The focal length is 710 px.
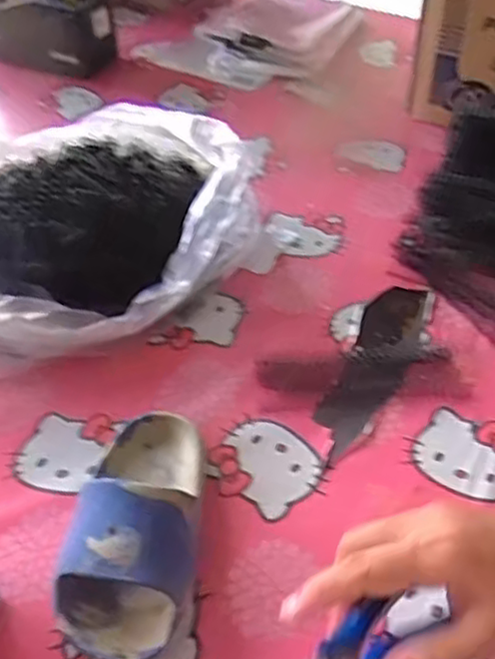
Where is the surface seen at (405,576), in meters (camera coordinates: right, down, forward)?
(0.071, 0.111, 0.314)

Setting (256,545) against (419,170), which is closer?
(256,545)

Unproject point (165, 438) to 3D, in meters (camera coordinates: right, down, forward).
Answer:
(-0.060, 0.079, 0.518)

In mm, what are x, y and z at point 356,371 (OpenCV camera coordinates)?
(88, 34, 571)

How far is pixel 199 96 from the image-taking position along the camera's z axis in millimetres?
924

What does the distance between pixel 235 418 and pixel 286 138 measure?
444 millimetres

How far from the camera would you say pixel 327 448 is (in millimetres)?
526

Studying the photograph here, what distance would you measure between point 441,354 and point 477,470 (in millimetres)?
114

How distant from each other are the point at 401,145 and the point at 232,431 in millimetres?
452

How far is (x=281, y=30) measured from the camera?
1.057 metres

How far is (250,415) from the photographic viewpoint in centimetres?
55.1

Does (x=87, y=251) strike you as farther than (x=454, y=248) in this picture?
No

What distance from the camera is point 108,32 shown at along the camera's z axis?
959 millimetres

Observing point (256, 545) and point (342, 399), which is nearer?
point (256, 545)

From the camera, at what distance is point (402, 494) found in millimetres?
499

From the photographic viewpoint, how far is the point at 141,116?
717mm

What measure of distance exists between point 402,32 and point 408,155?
11.69 inches

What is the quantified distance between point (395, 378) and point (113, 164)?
316 mm

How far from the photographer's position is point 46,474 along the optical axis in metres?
0.520

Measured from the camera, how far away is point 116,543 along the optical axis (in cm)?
42.6

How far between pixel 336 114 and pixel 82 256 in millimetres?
450

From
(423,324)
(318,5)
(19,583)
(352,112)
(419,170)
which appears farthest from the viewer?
(318,5)

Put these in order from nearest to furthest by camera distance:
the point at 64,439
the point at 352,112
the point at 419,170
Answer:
the point at 64,439 < the point at 419,170 < the point at 352,112
